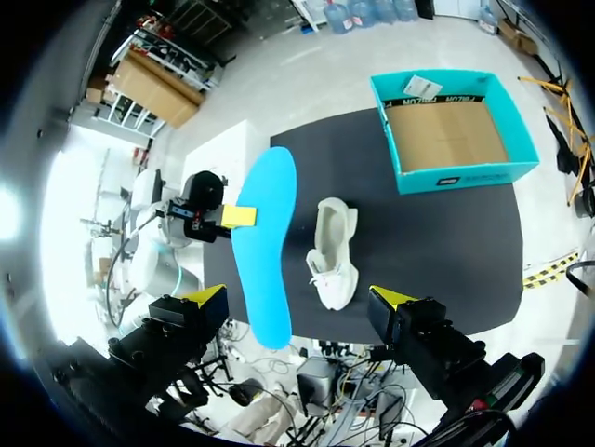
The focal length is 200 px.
Measured from the camera, pixel [193, 341] is 6.5 cm away.
Measured from the camera, pixel [464, 241] is 37.1 cm away.
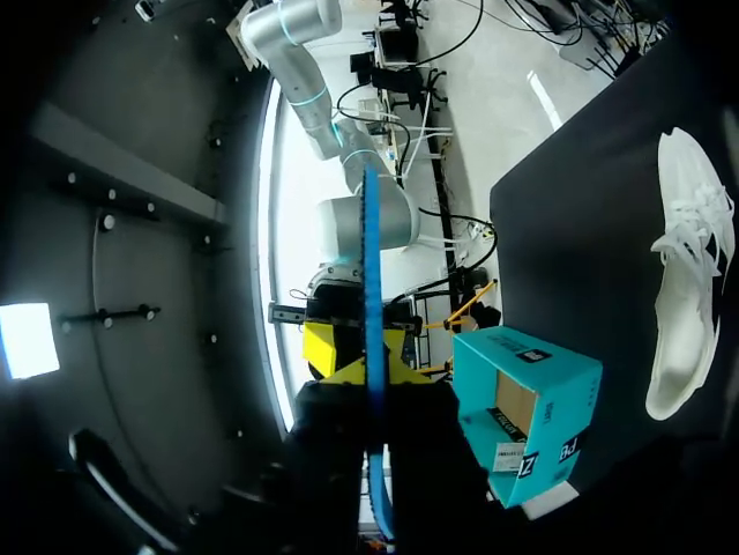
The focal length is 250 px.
Measured from the camera, pixel [207, 417] is 222.2 cm away.
Measured from the camera, pixel [445, 170] is 307.1 cm away.
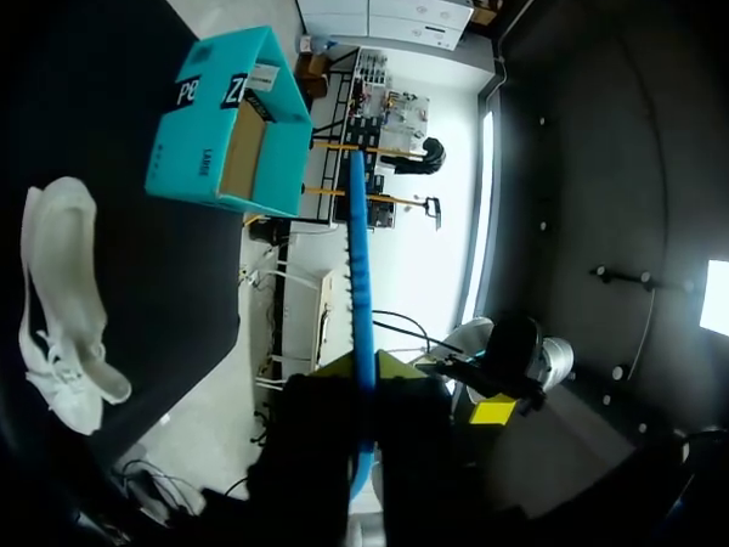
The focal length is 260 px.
Measured from the camera, pixel [480, 131] is 307.7 cm away.
Measured from the camera, pixel [417, 202] is 238.4 cm away.
